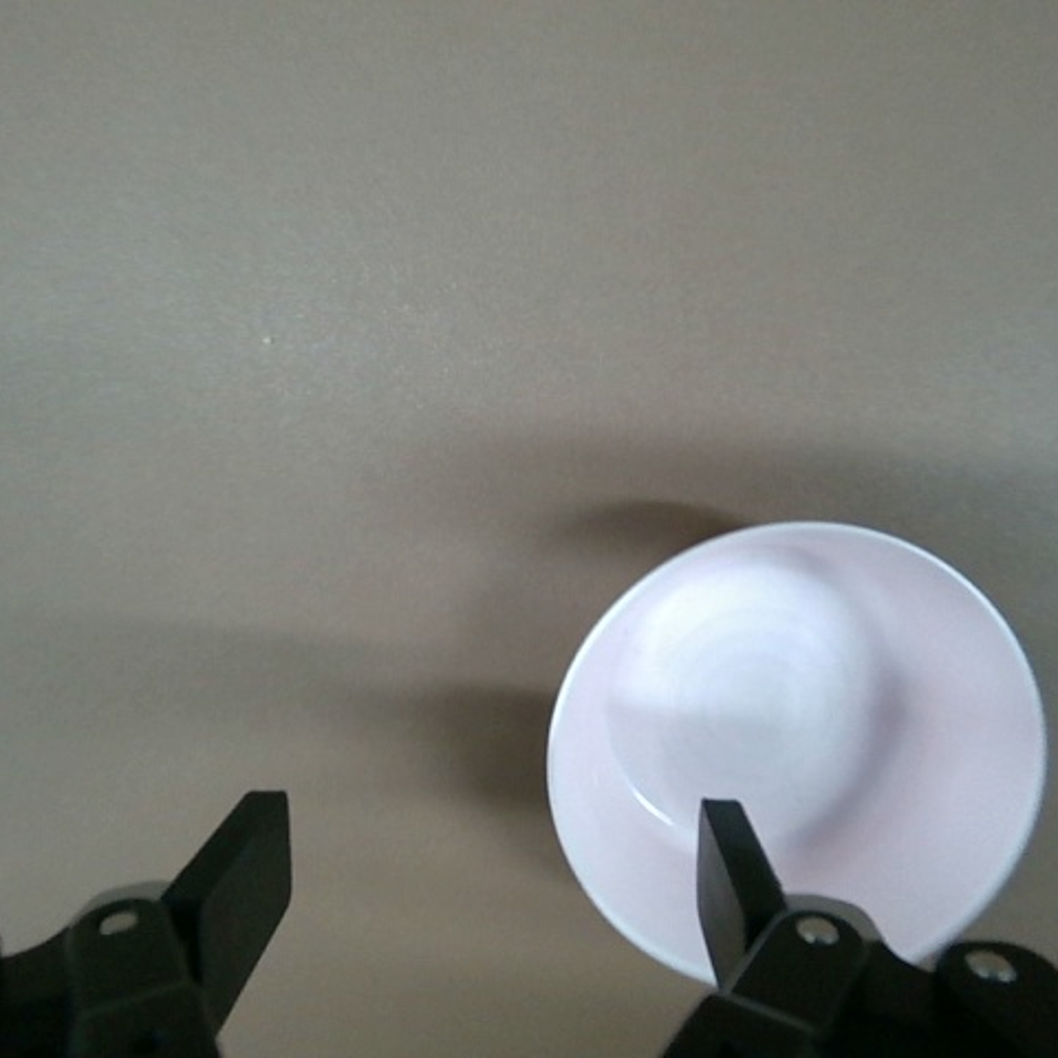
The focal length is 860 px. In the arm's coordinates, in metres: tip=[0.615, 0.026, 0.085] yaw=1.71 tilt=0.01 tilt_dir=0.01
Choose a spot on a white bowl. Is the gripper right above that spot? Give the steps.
White bowl: pixel (816, 673)
Spot straight below the gripper: (511, 728)
Gap right in the picture ≈ 0.084 m
Gap up in the picture ≈ 0.016 m
Picture right, in the arm's axes = (cos(yaw), sin(yaw)) = (cos(1.71), sin(1.71)) = (-0.139, 0.990)
Picture up, in the arm's axes = (-sin(yaw), cos(yaw)) = (-0.990, -0.139)
Move = gap right * picture right + gap up * picture up = 0.084 * (-0.139, 0.990) + 0.016 * (-0.990, -0.139) = (-0.028, 0.081) m
Goal = tip + move = (0.615, 0.026) + (-0.028, 0.081) = (0.587, 0.107) m
Distance to move = sqrt((-0.028)^2 + 0.081^2) = 0.086 m
Lined up (within 0.02 m)? 0.086 >= 0.02, so no
